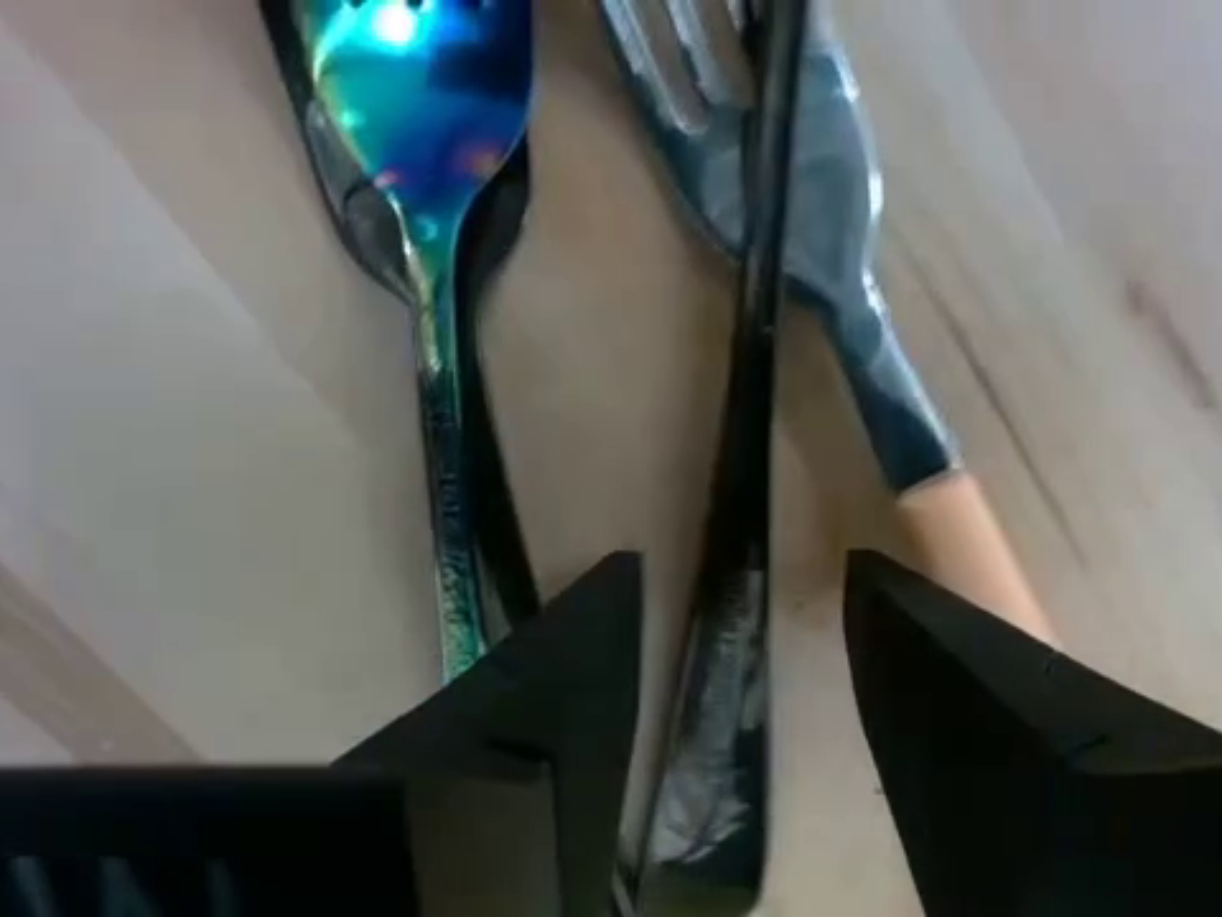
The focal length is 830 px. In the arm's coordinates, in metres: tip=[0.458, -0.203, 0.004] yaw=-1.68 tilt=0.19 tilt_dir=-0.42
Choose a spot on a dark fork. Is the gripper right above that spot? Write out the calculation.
Dark fork: pixel (747, 383)
Spot straight below the gripper: (765, 597)
Offset right in the picture: about -0.003 m
Offset up in the picture: about 0.028 m
Picture right, in the arm's axes = (cos(yaw), sin(yaw)) = (cos(-1.68), sin(-1.68)) = (-0.109, -0.994)
Picture up, in the arm's axes = (-sin(yaw), cos(yaw)) = (0.994, -0.109)
Move = offset right * picture right + offset up * picture up = -0.003 * (-0.109, -0.994) + 0.028 * (0.994, -0.109) = (0.028, 0.000) m
Goal = tip + move = (0.458, -0.203) + (0.028, 0.000) = (0.486, -0.203) m
Distance to move = sqrt(0.028^2 + 0.000^2) = 0.028 m
Lined up (within 0.02 m)? 0.028 >= 0.02, so no
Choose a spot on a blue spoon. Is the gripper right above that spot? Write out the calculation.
Blue spoon: pixel (423, 154)
Spot straight below the gripper: (765, 597)
Offset right in the picture: about -0.039 m
Offset up in the picture: about 0.053 m
Picture right, in the arm's axes = (cos(yaw), sin(yaw)) = (cos(-1.68), sin(-1.68)) = (-0.109, -0.994)
Picture up, in the arm's axes = (-sin(yaw), cos(yaw)) = (0.994, -0.109)
Move = offset right * picture right + offset up * picture up = -0.039 * (-0.109, -0.994) + 0.053 * (0.994, -0.109) = (0.057, 0.033) m
Goal = tip + move = (0.458, -0.203) + (0.057, 0.033) = (0.515, -0.170) m
Distance to move = sqrt(0.057^2 + 0.033^2) = 0.066 m
Lined up (within 0.02 m)? 0.066 >= 0.02, so no
